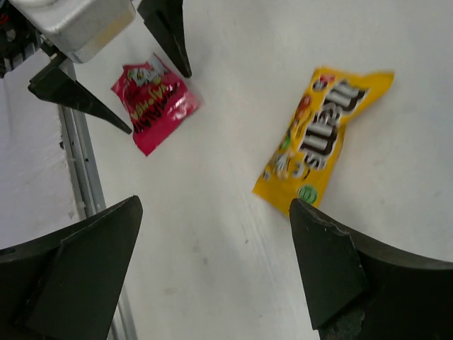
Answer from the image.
Hey, is the hand aimed at the yellow packet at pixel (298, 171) to within about 3.9 cm?

no

whats the distance gripper tips -> the snack at pixel (154, 95)
Measure in cm.

19.7

How much distance separates the camera from the yellow packet? Measure in cm.

22.5

